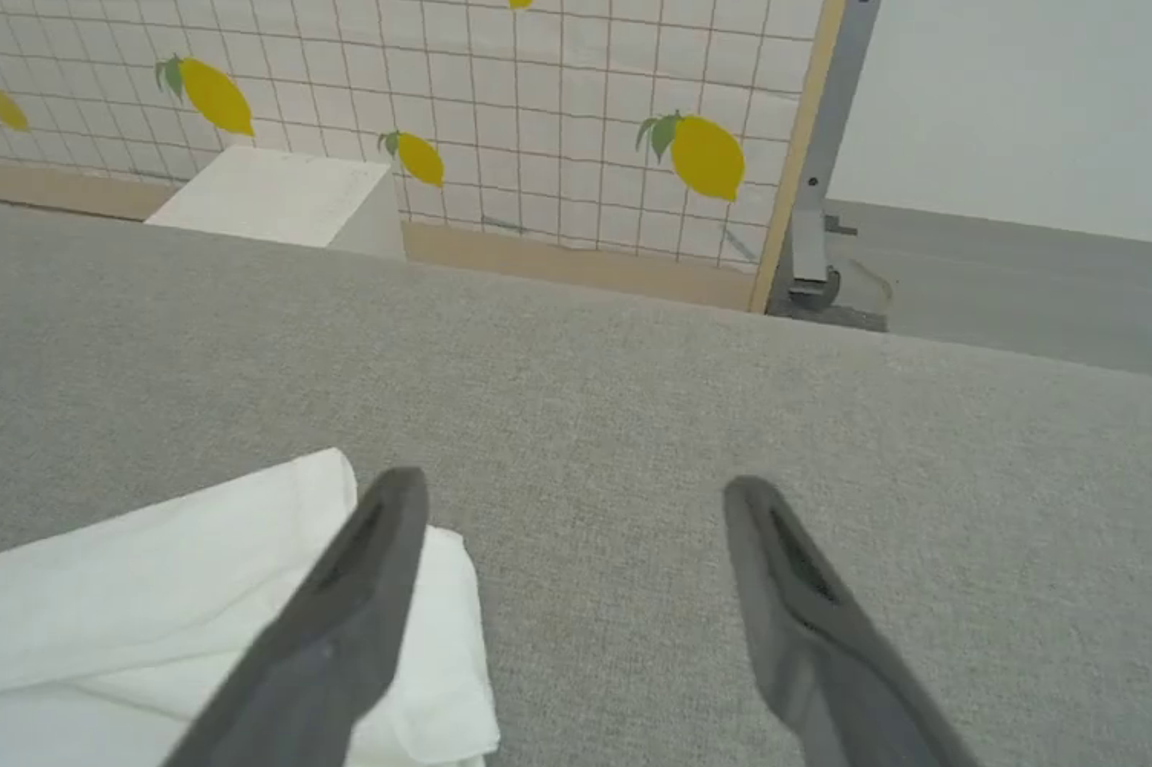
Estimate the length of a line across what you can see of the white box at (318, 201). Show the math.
Real span ≈ 25.1 cm
Endpoints: (187, 182), (399, 213)
Apparent span = √((399 - 187)² + (213 - 182)²) = 214 px
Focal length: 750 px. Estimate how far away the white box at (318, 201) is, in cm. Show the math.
Depth = focal length × real span / apparent span = 750 × 25.1 / 214 = 88.0 cm
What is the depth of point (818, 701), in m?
0.077
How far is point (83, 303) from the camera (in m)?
0.374
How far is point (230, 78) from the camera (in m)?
0.887
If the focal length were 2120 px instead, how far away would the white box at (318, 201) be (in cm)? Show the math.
Depth = focal length × real span / apparent span = 2120 × 25.1 / 214 = 248.7 cm
